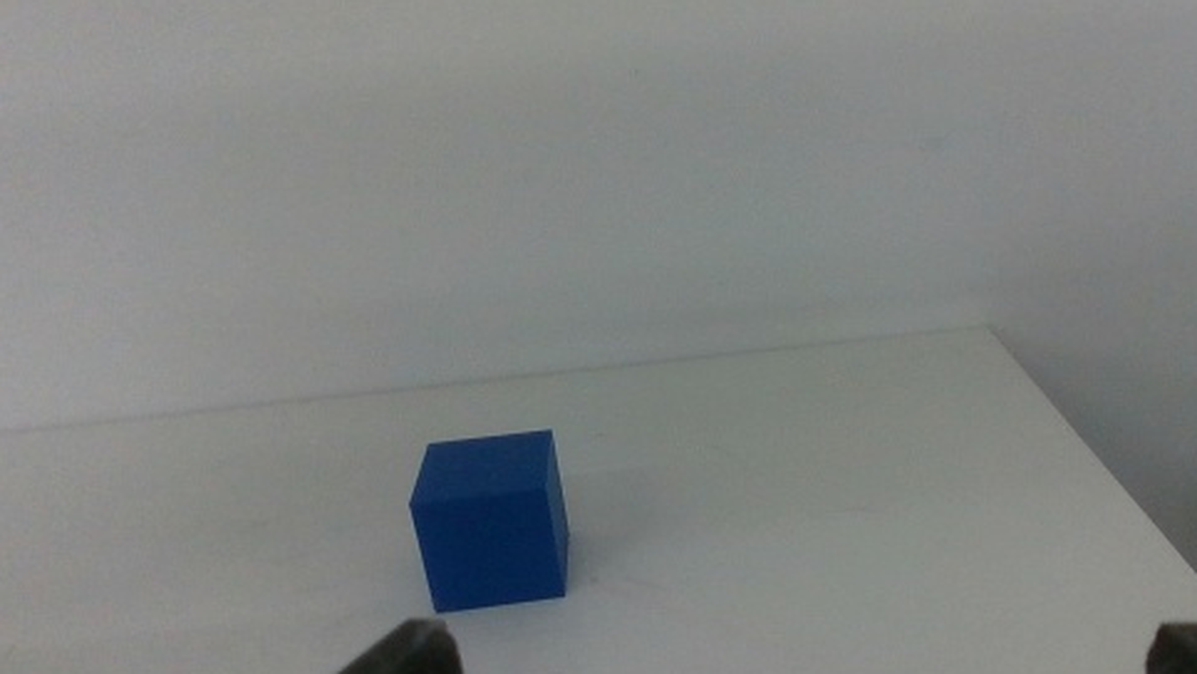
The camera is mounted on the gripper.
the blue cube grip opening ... 6 centimetres
